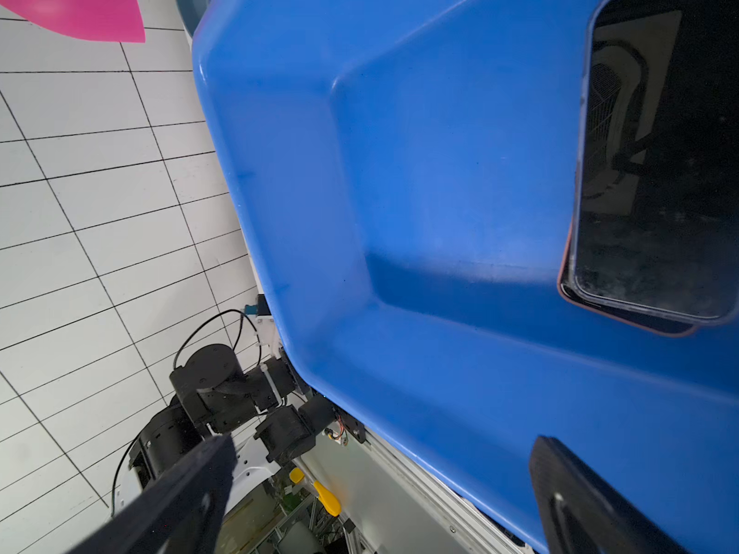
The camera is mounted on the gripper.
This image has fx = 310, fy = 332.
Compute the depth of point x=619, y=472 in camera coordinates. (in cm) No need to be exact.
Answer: approximately 16cm
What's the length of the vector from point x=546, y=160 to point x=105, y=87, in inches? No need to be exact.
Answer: approximately 28in
